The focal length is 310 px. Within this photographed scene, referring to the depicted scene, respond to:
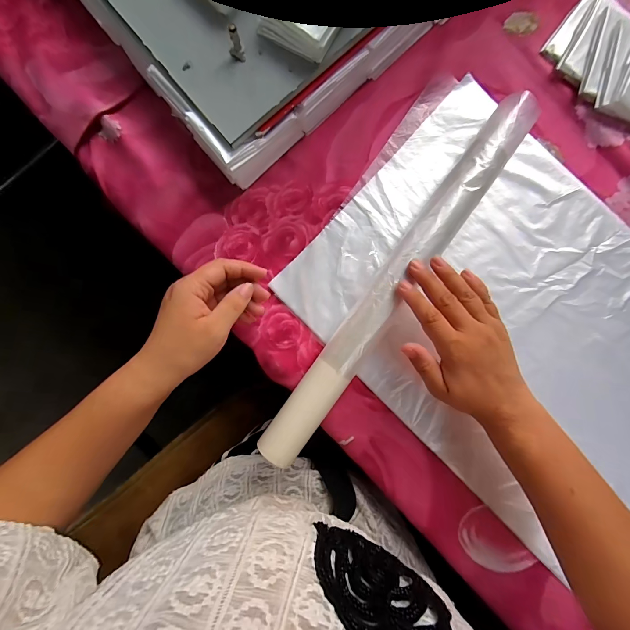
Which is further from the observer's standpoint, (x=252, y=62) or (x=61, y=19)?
(x=61, y=19)

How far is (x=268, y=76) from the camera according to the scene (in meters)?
0.292

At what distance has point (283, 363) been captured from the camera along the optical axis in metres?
0.332

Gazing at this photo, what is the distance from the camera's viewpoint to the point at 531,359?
31.5 cm

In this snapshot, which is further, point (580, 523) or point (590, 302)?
point (590, 302)

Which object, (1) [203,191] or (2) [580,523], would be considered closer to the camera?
(2) [580,523]

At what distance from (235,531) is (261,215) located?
280mm

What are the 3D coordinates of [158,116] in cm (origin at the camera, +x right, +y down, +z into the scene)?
(-16.7, -21.2, 33.0)

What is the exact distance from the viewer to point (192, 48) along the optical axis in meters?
0.296

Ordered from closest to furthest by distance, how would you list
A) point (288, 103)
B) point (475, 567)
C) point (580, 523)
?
point (580, 523) → point (288, 103) → point (475, 567)

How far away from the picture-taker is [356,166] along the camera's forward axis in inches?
12.73

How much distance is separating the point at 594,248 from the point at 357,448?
0.319m

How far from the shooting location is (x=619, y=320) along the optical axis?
0.316 m

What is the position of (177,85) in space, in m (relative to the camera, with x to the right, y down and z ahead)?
(-0.129, -0.216, 0.291)

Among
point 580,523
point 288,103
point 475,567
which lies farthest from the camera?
point 475,567

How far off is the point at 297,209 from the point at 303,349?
0.148 metres

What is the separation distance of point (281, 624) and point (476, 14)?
54.2 centimetres

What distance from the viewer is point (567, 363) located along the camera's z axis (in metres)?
0.319

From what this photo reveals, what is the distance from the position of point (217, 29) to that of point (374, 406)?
0.405 m

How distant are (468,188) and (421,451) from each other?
0.854 ft

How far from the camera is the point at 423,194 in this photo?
0.324 metres

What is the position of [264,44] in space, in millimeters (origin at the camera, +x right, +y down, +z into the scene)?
(-47, -253, 289)

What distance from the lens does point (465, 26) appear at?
32.6cm
